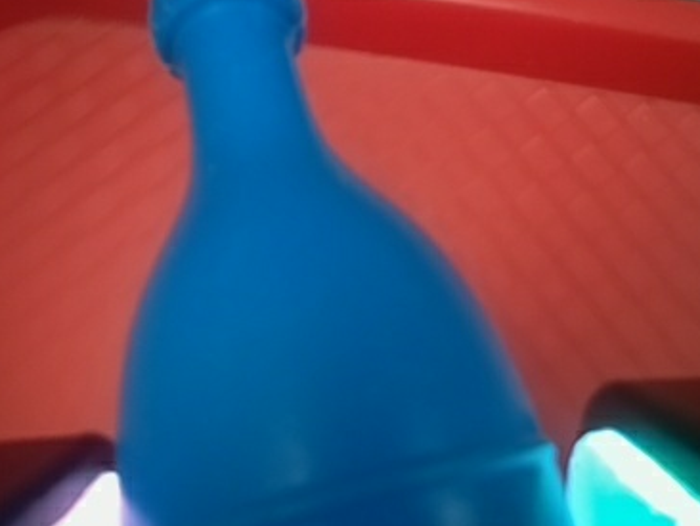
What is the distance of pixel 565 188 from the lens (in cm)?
14.0

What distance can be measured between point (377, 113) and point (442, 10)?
0.088 feet

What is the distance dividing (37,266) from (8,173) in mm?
23

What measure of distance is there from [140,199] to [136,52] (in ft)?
0.117

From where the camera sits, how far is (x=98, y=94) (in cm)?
14.5

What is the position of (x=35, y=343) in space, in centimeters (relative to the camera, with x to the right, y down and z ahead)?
(-7.0, 1.8, 14.0)

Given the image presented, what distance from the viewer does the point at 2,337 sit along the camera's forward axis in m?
0.140

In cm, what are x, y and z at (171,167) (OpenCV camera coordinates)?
(-4.1, -2.2, 14.3)

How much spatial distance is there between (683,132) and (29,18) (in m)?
0.157

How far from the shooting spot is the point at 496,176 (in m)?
0.141

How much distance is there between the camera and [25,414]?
13.9 centimetres

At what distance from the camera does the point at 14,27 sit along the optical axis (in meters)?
0.147

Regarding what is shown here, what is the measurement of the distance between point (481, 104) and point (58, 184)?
9.9cm

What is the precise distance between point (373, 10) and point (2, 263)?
0.330 ft

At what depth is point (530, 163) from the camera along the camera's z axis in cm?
14.1

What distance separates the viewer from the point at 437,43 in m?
0.138

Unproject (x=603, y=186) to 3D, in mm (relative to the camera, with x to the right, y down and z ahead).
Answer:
(57, -17, 140)

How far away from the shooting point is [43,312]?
0.141 metres
